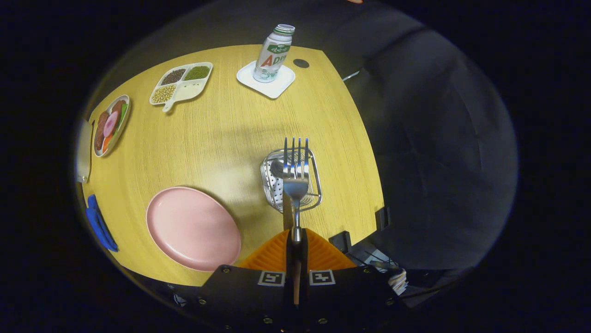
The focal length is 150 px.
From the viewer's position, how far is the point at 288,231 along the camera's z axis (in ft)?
0.433

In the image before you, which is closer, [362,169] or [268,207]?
[268,207]

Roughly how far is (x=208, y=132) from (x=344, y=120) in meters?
0.355

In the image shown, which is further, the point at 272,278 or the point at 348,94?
the point at 348,94

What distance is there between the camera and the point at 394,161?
687 mm

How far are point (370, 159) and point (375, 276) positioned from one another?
426mm

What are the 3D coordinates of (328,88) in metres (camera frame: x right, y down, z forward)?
(0.092, -0.303, 0.403)

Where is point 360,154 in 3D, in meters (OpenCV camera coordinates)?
(0.174, -0.059, 0.407)

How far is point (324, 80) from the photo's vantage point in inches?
15.89

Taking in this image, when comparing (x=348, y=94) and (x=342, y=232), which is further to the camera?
(x=348, y=94)

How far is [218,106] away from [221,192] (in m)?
0.215

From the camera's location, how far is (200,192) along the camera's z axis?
219mm

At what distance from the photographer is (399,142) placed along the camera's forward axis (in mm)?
609

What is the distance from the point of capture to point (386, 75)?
44.8 centimetres

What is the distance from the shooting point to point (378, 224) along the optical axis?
0.396 metres

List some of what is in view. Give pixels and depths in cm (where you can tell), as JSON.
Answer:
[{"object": "bottle", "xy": [275, 53]}, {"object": "white coaster", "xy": [273, 89], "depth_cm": 32.0}, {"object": "metal fork", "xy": [295, 178]}, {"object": "pink plate", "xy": [191, 227], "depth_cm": 21.6}, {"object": "wire cutlery holder", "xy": [273, 185]}, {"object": "wooden table", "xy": [221, 134], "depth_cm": 27.1}]

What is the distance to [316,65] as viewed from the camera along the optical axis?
1.327 ft

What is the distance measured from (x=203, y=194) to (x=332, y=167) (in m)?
0.289
